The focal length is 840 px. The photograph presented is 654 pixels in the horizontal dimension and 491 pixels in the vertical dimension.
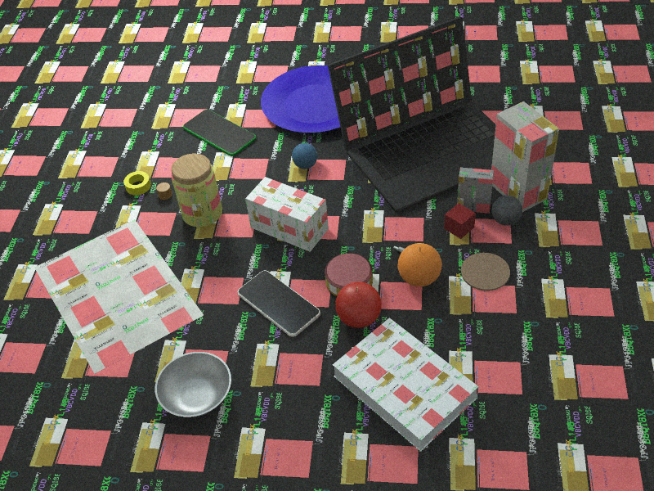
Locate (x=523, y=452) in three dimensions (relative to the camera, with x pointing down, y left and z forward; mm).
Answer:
(313, -297, 1270)

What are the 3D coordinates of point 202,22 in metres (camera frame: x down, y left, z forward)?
(-0.564, 0.316, 2.129)

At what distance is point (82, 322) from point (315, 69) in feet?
2.646

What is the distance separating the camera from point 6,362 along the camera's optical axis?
4.763 feet

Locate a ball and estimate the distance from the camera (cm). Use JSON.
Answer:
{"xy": [507, 210], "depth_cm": 154.6}

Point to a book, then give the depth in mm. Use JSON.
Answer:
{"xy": [405, 383], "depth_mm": 1326}

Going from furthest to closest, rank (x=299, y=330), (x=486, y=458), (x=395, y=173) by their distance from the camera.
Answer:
(x=395, y=173) → (x=299, y=330) → (x=486, y=458)

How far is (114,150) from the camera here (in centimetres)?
181.4

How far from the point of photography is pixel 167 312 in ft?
4.925

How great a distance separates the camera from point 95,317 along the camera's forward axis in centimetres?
150.5

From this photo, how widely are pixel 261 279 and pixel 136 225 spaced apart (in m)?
0.302

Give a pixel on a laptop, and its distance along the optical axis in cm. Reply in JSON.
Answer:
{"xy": [412, 114], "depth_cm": 177.4}

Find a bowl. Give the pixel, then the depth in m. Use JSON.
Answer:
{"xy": [193, 384], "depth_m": 1.390}

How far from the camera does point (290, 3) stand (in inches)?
85.02

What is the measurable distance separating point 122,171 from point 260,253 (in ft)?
1.295

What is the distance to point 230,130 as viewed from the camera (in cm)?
181.9

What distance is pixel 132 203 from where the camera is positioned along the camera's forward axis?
169.8cm

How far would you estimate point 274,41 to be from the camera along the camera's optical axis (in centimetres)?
205.0

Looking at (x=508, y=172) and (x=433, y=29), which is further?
(x=433, y=29)

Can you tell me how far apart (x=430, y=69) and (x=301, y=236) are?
1.562 feet

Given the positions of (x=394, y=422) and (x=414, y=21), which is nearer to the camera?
(x=394, y=422)
